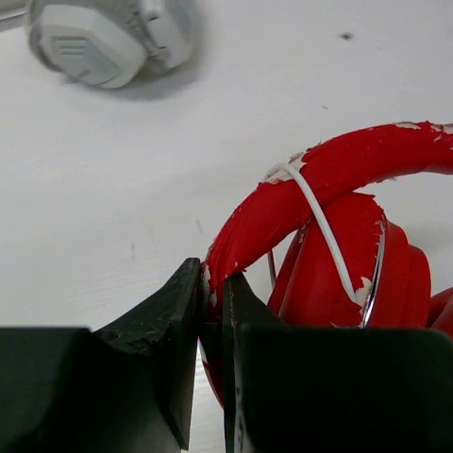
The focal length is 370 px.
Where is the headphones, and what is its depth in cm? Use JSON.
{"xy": [98, 41], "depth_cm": 31.8}
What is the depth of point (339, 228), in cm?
12.1
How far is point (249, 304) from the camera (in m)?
0.10
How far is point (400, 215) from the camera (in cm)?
32.6
